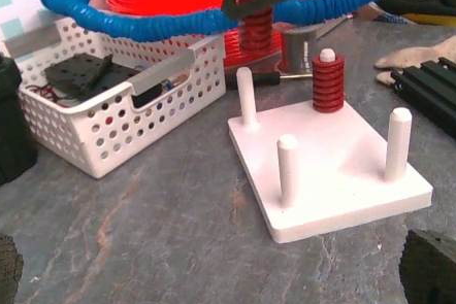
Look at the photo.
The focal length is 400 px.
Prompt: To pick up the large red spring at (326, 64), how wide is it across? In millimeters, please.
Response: about 29 millimeters

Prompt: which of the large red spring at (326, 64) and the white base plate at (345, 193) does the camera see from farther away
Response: the large red spring

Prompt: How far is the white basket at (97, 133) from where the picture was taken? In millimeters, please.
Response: about 372 millimeters

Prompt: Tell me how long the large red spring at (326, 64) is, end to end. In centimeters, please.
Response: about 6.1 centimeters

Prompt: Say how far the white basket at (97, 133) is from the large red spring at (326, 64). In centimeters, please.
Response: about 22.2 centimeters

